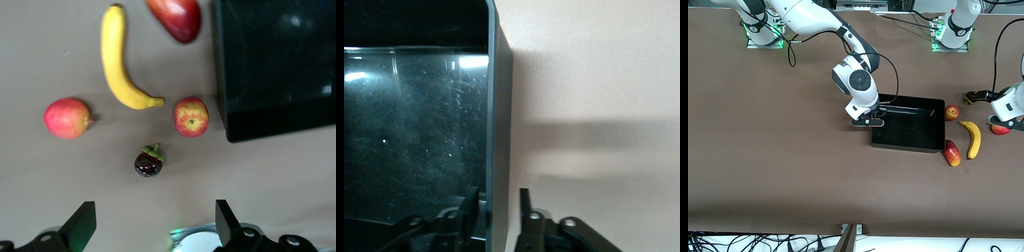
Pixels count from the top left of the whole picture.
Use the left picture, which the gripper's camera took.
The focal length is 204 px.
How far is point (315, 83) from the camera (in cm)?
40.7
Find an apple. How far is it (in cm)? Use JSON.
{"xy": [191, 117], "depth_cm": 36.9}
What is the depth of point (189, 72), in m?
0.393
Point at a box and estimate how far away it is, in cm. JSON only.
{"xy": [273, 118], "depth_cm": 38.9}
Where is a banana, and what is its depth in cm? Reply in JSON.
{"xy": [118, 69], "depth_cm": 35.5}
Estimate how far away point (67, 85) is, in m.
0.397
